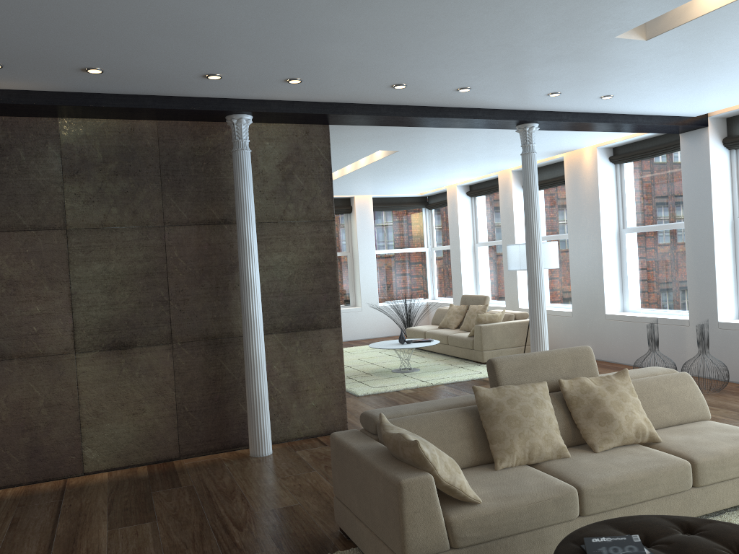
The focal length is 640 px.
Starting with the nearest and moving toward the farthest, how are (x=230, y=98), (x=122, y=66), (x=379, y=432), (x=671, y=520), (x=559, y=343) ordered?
1. (x=671, y=520)
2. (x=379, y=432)
3. (x=122, y=66)
4. (x=230, y=98)
5. (x=559, y=343)

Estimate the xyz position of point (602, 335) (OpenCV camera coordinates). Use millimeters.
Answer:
(3285, 830, 9033)

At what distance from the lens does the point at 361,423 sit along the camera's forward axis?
3.84 metres

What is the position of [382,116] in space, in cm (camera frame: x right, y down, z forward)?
(12, -144, 576)

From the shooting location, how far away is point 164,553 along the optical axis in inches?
144

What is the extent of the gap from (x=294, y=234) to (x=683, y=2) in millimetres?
3516

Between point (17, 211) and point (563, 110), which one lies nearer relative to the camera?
point (17, 211)

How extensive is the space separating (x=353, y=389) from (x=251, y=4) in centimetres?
541

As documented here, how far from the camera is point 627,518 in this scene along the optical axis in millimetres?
2895

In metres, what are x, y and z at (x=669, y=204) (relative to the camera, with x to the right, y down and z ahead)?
(3.87, -0.94, 8.27)

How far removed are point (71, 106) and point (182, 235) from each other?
1.31m

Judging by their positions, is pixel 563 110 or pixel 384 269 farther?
pixel 384 269

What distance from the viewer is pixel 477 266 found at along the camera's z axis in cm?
1260

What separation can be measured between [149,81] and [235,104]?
2.59 feet

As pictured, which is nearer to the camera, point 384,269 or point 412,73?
point 412,73

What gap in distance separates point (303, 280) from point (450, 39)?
8.58 feet

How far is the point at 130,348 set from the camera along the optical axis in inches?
210

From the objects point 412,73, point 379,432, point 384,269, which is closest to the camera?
point 379,432

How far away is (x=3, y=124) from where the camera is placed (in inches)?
197

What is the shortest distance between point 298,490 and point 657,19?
13.4 feet

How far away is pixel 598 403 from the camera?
3.89m

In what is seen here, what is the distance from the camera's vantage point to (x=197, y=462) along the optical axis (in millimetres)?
5368

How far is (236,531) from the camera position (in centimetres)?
390
